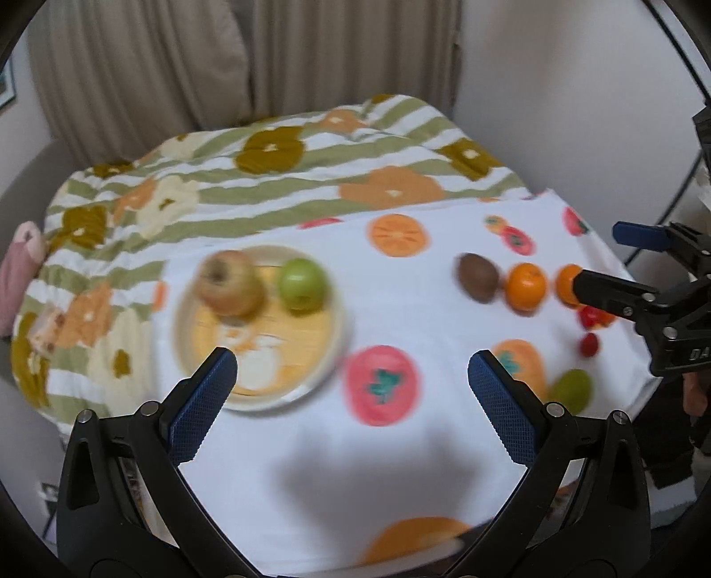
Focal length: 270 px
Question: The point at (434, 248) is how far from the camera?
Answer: 35.7 cm

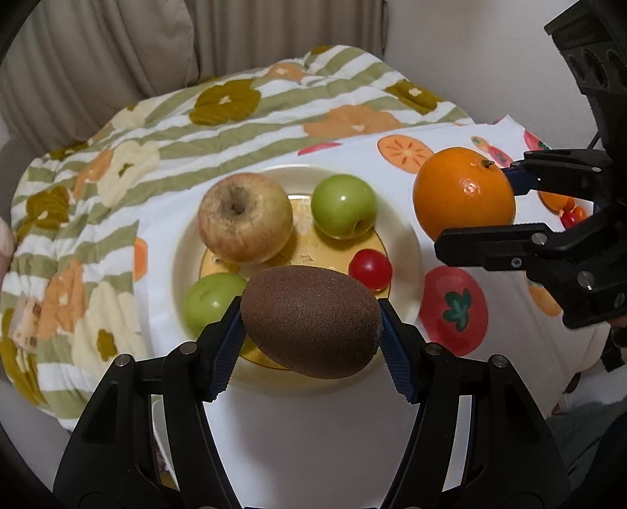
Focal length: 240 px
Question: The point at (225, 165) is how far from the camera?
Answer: 56.1 cm

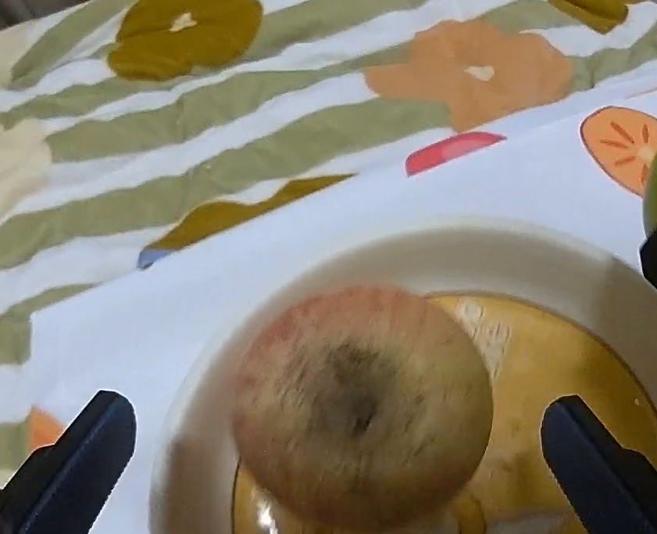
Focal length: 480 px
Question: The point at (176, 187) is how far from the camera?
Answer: 52.5 cm

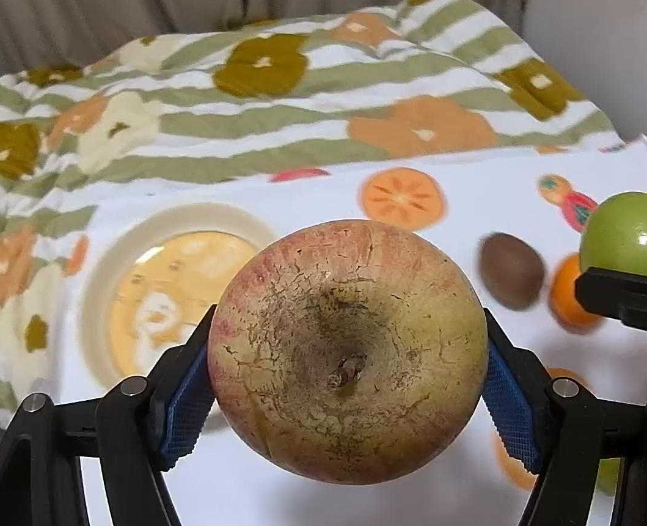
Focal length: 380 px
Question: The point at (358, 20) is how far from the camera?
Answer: 94.7 cm

